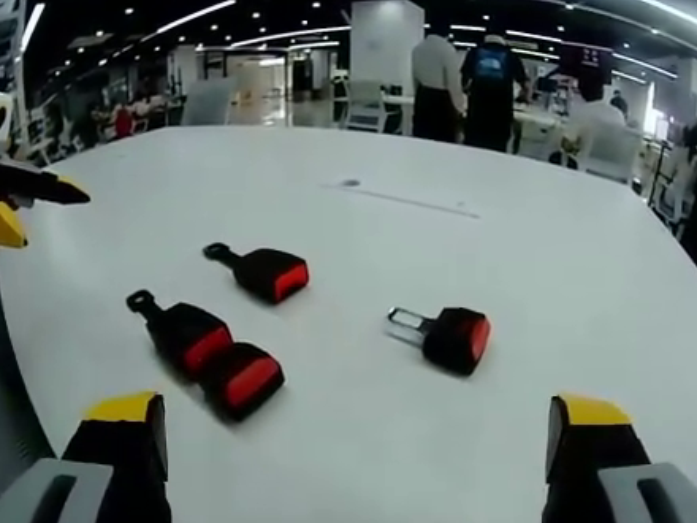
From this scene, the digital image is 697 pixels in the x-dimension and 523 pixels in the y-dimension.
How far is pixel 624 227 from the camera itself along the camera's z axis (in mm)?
543

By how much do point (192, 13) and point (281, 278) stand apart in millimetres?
7359

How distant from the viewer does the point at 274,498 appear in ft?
0.54

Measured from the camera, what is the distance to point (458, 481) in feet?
0.57

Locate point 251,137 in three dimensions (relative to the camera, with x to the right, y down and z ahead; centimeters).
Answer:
(-40.1, -51.2, 127.7)

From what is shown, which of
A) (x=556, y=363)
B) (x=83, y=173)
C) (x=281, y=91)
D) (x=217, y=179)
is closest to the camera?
(x=556, y=363)

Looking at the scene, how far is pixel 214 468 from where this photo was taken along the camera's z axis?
0.18 metres

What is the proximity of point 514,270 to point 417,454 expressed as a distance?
29.0cm

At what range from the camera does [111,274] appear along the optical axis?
0.38 m

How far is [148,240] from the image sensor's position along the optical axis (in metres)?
0.47

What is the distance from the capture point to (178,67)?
18.148 ft

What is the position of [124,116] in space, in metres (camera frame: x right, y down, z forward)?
(-3.672, -2.363, 4.224)

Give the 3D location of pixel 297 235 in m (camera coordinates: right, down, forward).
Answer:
(-0.074, -0.038, 0.480)

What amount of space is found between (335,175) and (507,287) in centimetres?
50.4

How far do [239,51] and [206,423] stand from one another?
25.080 ft

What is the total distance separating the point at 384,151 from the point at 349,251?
0.67 meters

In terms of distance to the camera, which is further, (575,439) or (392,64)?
(392,64)

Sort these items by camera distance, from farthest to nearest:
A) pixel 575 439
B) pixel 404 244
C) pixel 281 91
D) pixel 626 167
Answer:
pixel 281 91 > pixel 626 167 > pixel 404 244 > pixel 575 439

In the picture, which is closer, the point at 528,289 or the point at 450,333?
the point at 450,333

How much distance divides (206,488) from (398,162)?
85.1cm

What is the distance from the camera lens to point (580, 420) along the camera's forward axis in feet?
0.25

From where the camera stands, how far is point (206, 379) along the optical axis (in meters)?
0.22
